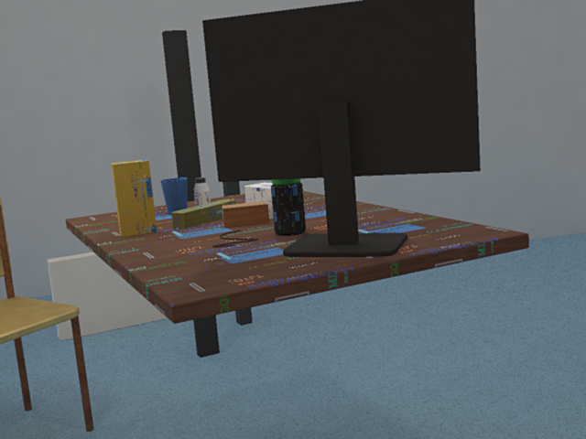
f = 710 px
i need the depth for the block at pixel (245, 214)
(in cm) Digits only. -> 171
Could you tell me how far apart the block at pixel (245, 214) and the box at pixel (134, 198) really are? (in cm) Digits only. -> 27
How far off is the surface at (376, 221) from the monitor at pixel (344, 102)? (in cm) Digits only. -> 40
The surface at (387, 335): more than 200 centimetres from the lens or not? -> Yes
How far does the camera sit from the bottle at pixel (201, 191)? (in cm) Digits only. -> 199
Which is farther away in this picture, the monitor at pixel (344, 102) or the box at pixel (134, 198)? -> box
